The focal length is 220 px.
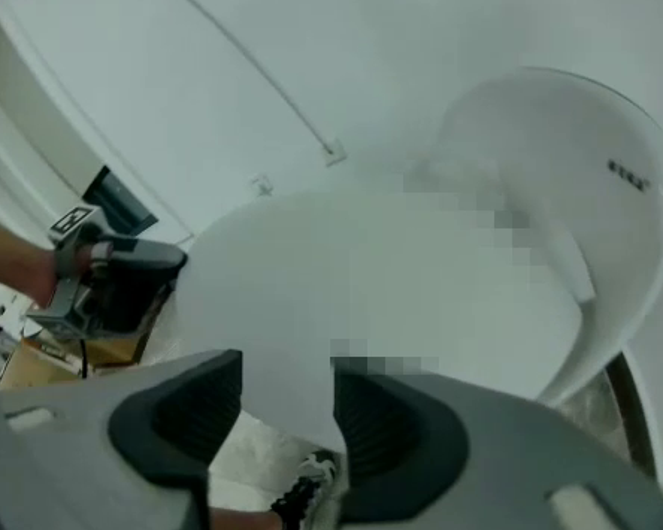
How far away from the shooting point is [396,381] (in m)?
0.071

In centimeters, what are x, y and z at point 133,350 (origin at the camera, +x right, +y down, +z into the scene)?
(-122.1, 58.9, 107.1)

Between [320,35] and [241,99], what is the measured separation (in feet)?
1.193

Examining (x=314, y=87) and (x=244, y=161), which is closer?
(x=314, y=87)

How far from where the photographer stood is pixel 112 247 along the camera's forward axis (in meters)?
0.159

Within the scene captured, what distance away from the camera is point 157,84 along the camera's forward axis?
1.765 feet

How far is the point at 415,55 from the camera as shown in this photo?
59.8 centimetres

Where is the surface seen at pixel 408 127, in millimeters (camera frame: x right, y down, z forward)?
(322, -528, 796)

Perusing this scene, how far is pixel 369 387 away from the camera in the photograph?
7.3cm

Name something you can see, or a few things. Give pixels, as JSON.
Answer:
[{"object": "broad lid", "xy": [406, 296]}]

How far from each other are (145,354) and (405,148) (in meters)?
1.819

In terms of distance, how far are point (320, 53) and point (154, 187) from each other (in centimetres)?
97.4

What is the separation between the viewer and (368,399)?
0.073 metres

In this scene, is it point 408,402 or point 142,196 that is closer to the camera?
point 408,402

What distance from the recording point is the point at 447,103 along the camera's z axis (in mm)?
728

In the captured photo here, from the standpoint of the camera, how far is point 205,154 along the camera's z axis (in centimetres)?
79.2

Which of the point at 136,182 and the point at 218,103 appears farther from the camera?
the point at 136,182

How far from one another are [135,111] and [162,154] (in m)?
0.230
